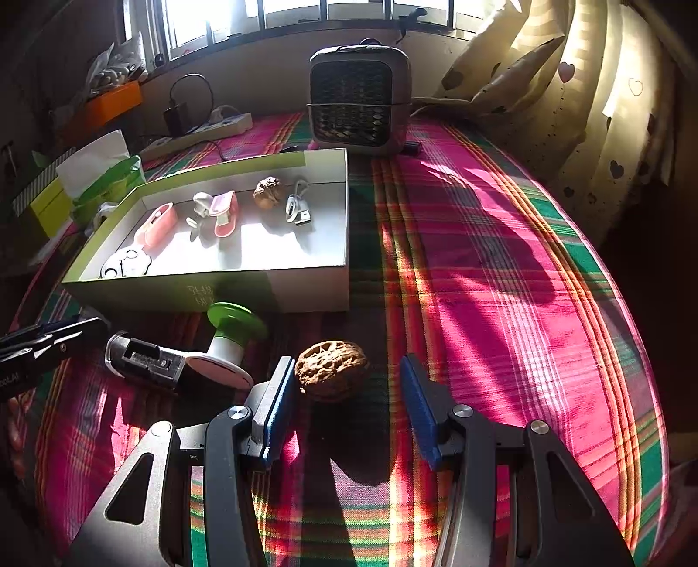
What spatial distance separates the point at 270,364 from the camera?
5.10 inches

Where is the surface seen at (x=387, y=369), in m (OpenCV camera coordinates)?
(0.020, 0.037, 0.125)

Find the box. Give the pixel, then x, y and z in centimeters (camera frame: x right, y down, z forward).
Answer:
(271, 292), at (-3.8, 0.0, 13.2)

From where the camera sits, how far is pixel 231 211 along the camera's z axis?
18.9 centimetres

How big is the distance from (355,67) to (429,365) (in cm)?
27.2

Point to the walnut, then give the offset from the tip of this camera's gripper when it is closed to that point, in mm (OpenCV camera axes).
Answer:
(332, 375), offset (-7, -4, -28)

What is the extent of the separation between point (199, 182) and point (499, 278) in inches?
10.90

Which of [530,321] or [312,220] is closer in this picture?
[530,321]

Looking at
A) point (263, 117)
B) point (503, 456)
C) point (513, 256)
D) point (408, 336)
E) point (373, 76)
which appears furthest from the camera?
point (263, 117)

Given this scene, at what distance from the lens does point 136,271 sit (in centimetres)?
15.9

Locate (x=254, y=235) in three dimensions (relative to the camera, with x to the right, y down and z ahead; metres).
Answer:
(-0.070, -0.043, 0.191)

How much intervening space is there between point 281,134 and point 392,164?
0.698 feet

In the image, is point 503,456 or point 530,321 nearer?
point 503,456

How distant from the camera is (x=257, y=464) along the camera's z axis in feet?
0.205

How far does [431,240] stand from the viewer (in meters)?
0.182

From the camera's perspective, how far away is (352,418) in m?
0.111

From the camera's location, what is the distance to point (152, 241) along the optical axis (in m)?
0.192

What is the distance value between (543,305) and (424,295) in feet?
0.280

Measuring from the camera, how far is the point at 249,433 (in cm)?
7.1
